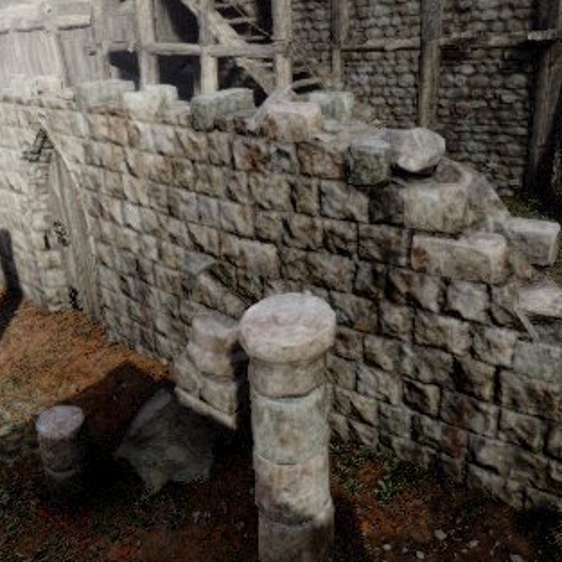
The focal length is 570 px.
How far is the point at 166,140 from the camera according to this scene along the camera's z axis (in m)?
7.35

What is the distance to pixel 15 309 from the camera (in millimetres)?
11453

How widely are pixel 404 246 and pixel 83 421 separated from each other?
4.14 m

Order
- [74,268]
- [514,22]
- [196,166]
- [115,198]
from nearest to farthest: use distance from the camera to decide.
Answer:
[196,166] < [115,198] < [74,268] < [514,22]

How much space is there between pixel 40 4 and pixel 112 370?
15648 millimetres

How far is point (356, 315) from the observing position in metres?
6.32

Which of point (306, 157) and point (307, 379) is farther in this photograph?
point (306, 157)

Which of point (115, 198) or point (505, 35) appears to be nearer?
point (115, 198)

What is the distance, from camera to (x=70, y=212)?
9.99m

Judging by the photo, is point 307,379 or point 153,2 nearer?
point 307,379

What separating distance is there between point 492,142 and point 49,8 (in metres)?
15.5

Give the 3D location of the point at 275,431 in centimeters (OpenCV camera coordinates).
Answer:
(-4, 94, 361)

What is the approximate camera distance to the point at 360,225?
19.2 ft

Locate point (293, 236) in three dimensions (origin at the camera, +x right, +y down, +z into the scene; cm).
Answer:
(12, -51, 648)

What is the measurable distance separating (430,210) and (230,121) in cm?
256

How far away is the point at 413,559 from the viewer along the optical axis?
18.6 ft

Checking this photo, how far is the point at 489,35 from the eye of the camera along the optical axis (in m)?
12.3

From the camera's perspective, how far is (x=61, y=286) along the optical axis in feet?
36.3

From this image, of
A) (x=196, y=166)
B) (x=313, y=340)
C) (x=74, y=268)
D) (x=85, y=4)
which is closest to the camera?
(x=313, y=340)

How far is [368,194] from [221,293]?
8.03ft

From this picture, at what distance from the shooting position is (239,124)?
6422 millimetres

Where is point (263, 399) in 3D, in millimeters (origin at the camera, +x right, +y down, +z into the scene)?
(-122, 733, 3574)

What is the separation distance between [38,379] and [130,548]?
13.3 ft
